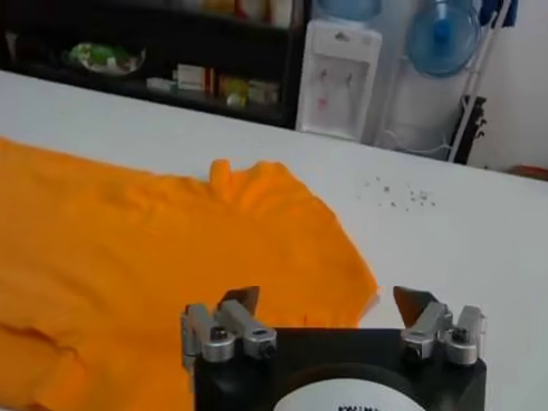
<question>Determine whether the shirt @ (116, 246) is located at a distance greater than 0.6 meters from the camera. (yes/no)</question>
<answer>no</answer>
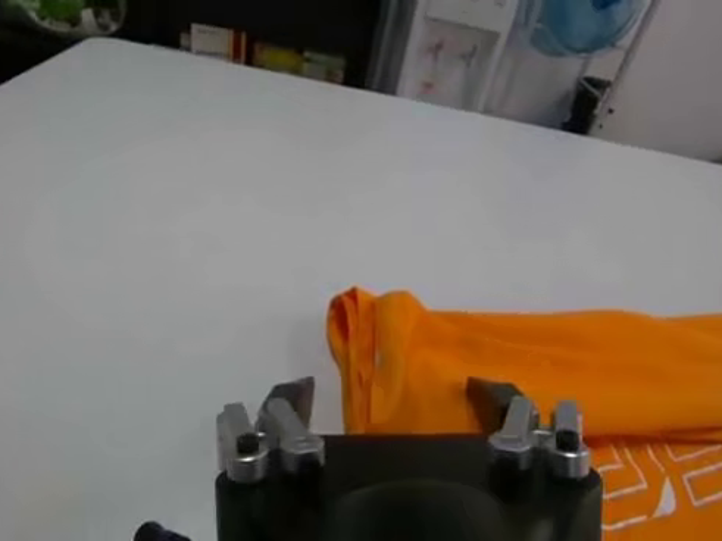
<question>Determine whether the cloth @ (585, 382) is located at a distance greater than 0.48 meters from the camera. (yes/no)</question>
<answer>no</answer>
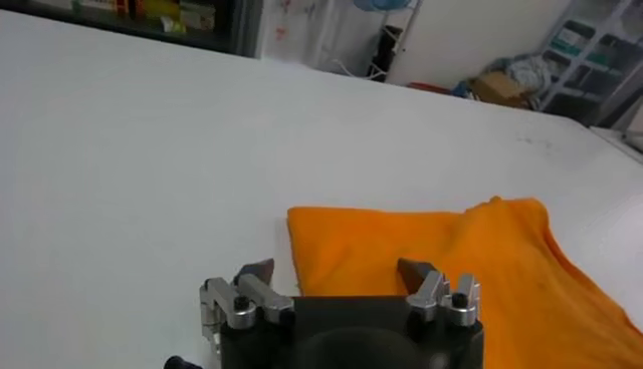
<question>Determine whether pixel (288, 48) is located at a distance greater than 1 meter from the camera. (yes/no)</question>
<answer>yes</answer>
